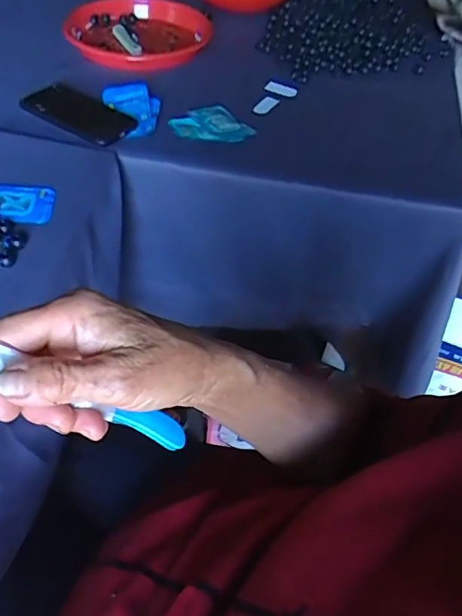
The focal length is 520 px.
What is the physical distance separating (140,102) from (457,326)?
781mm

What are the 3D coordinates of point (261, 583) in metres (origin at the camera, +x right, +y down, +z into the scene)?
(0.016, 0.142, 0.248)

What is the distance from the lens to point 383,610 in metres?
0.20

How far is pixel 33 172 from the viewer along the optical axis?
66.5cm

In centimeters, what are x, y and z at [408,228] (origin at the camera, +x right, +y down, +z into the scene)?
(23.8, -10.2, 72.8)

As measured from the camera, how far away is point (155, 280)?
0.84 metres

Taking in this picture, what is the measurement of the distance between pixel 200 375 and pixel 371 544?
117mm

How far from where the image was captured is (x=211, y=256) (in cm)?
80.9

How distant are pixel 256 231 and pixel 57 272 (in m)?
0.29

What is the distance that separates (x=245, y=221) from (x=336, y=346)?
1.517 ft

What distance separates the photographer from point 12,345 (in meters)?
0.25

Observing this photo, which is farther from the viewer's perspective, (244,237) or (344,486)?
(244,237)

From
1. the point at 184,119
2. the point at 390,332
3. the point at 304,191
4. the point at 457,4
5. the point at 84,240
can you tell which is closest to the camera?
the point at 84,240

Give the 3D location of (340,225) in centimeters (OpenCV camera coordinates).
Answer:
(14.9, -10.8, 73.8)

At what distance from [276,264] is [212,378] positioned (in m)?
0.55

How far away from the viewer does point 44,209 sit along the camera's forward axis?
2.041 ft

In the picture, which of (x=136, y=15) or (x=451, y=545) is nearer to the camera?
(x=451, y=545)

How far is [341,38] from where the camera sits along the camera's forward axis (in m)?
0.99

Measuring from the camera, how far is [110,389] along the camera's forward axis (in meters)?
0.24

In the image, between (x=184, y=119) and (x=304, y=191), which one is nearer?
(x=304, y=191)

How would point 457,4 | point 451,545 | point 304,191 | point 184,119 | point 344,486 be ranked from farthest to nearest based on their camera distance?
1. point 457,4
2. point 184,119
3. point 304,191
4. point 344,486
5. point 451,545

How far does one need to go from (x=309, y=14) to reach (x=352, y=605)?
1.04 metres

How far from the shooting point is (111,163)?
716 mm
